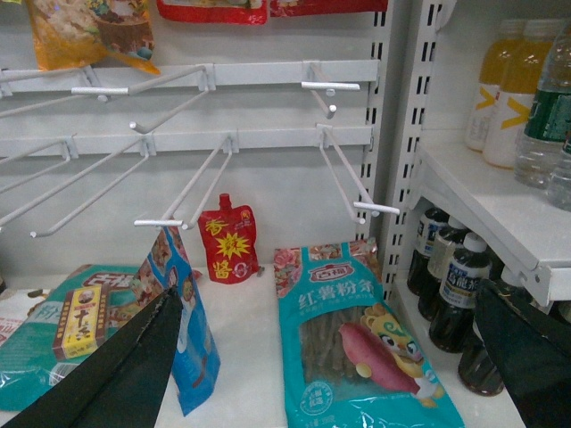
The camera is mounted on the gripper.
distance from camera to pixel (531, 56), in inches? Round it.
17 in

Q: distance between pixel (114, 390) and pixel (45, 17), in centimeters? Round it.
55 cm

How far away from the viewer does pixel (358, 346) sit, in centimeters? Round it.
47 cm

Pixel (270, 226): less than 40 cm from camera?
no

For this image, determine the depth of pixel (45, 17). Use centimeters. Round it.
45 cm

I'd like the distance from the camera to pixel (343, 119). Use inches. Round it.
23 in

